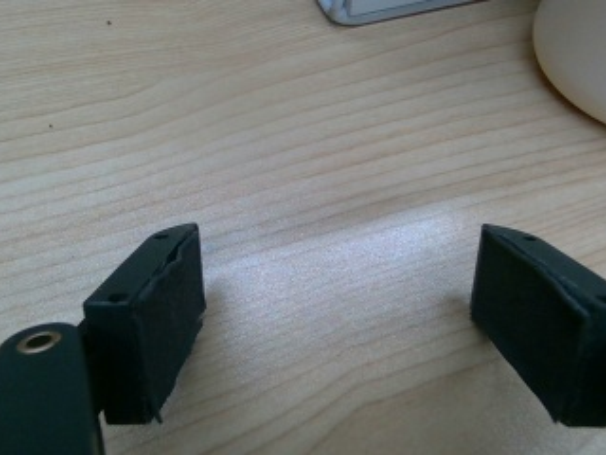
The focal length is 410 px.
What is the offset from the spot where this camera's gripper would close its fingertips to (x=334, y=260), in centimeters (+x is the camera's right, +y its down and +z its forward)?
(0.0, 0.2, -0.1)

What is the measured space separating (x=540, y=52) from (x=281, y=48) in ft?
0.305

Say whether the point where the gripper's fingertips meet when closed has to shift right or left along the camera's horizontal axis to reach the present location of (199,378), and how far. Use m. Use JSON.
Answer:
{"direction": "left", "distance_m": 0.033}

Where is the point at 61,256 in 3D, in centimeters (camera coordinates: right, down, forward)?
(-6.7, 0.8, 11.2)

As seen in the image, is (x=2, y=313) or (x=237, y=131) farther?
(x=237, y=131)

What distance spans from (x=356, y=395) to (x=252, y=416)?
24mm

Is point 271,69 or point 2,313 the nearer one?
point 2,313

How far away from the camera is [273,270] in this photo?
0.364ft

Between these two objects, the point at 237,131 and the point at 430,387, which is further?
the point at 237,131

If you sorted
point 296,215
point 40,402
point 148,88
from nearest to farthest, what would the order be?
point 40,402 < point 296,215 < point 148,88

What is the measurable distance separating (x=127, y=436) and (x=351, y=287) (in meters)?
0.062

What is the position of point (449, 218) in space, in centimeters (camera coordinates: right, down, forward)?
(4.2, -0.2, 12.0)

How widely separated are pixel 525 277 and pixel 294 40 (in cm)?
12.4

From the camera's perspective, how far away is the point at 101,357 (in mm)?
63

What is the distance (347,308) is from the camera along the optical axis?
106 millimetres

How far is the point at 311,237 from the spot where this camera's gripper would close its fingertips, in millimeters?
8

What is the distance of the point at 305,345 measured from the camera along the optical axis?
10.1 cm

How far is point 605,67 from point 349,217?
0.091 metres

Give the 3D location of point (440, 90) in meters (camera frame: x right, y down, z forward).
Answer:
(0.048, -0.048, 0.145)

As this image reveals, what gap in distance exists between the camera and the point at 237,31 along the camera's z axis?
16.0 centimetres

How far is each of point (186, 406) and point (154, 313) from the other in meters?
0.039

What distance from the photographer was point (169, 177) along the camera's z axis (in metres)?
0.126

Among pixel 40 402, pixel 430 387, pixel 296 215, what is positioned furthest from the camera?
pixel 296 215

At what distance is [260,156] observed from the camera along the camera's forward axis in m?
0.130

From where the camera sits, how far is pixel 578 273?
0.233 ft

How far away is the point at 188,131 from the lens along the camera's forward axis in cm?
13.5

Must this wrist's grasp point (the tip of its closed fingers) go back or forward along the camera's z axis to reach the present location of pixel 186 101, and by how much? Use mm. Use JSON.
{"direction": "forward", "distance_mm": 28}
